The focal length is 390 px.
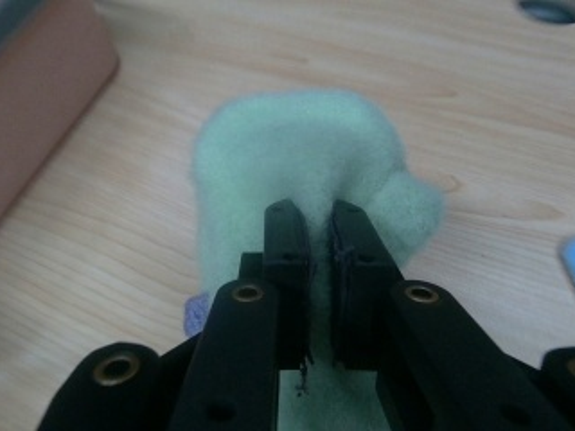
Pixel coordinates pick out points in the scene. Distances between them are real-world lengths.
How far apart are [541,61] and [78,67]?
29.5 cm

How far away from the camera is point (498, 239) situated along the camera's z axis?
0.668ft

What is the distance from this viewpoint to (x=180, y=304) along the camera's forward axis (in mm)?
202

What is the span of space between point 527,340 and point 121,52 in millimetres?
314

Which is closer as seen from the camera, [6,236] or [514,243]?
[514,243]

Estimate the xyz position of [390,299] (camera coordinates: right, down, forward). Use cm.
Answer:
(1.9, 1.5, 7.2)

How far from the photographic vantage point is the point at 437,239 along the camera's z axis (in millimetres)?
206

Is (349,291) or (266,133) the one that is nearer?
(349,291)

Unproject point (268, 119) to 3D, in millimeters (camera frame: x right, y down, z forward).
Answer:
(-7, -37, 152)

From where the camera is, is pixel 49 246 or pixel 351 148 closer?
pixel 351 148

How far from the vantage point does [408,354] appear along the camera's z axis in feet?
0.201

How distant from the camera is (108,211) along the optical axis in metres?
0.229

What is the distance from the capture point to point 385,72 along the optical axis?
0.259 metres

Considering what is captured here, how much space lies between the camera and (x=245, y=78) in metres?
0.267

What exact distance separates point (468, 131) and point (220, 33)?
187 mm

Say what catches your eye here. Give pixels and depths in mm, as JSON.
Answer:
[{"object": "green mitten", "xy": [297, 162], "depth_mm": 131}, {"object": "bench", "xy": [475, 108], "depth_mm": 240}]

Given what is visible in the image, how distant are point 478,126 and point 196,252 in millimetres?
180

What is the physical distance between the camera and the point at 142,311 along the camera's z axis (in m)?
0.202
